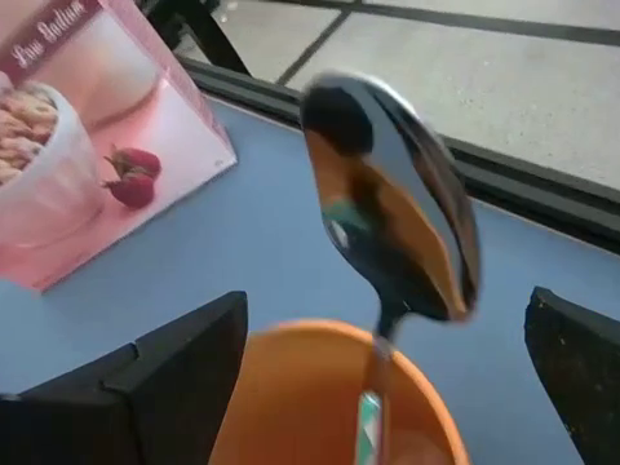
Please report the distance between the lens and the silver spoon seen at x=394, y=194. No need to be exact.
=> 3 in
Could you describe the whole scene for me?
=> A shiny metal spoon stands with its bowl end up over an orange, round-rimmed container on a blue surface, between two dark gripper fingers. A pink package printed with a white bowl of food and red berries sits at the upper left. Behind the blue surface is a dark edge, with pale tiles beyond it.
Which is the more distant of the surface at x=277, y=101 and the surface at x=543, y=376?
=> the surface at x=277, y=101
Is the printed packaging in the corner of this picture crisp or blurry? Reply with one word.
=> Blurry
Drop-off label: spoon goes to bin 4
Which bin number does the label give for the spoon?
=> Bin 4
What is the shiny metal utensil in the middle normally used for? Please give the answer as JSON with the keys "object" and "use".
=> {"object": "spoon", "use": "scooping, stirring and eating food"}
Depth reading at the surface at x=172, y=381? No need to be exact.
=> 3 in
